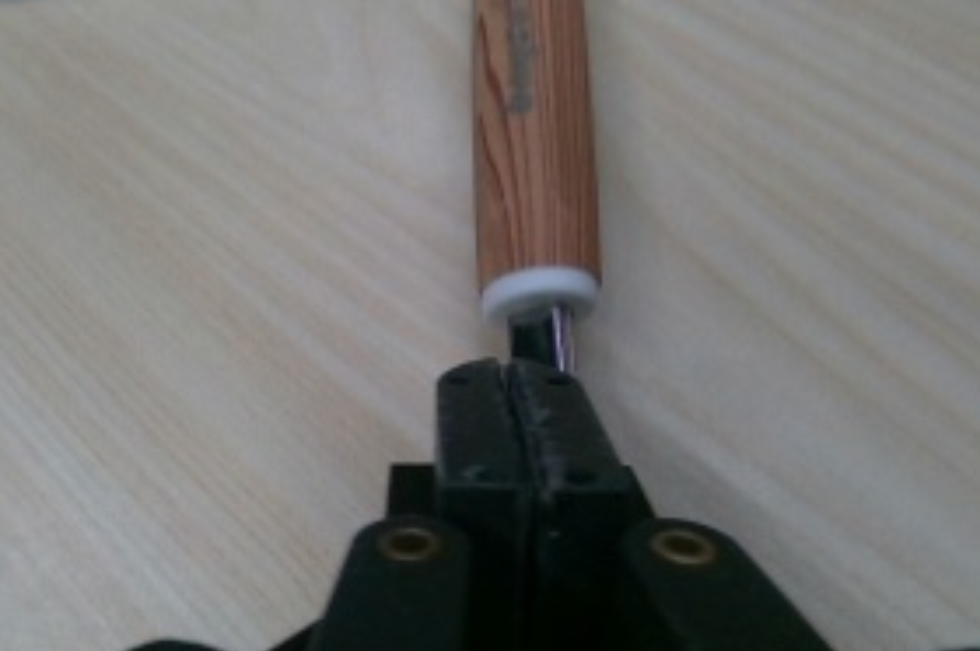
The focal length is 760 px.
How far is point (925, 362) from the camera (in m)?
0.136
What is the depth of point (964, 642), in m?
0.120
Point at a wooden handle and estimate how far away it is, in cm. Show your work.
Pixel: (533, 92)
Edges: (478, 117), (590, 115)
Size in pixels = sqrt((590 - 478)**2 + (117 - 115)**2) = 112 px
True size ~ 2.1 cm
Distance = focal length * true size / size in pixels = 760 * 2.1 / 112 = 14.2 cm
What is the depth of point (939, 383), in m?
0.134
